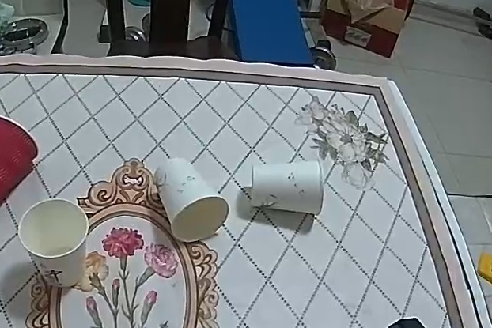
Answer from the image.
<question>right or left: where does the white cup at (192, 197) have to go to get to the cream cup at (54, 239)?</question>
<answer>left</answer>
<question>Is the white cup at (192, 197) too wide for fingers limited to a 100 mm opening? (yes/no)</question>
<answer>no</answer>
